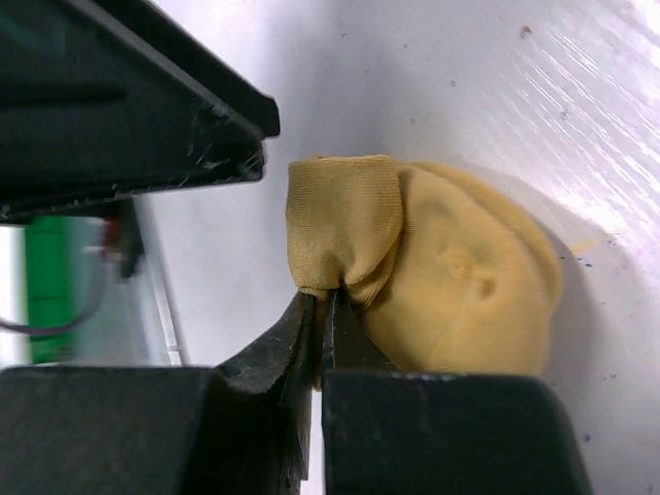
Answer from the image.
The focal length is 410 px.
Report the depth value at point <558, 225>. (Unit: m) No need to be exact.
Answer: 0.10
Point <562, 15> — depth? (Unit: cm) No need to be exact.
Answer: 10
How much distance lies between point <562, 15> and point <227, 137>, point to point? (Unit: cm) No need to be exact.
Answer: 9
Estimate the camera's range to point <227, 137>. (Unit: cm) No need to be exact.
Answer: 10
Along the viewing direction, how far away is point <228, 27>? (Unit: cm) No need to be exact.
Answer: 23
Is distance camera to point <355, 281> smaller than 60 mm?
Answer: No.
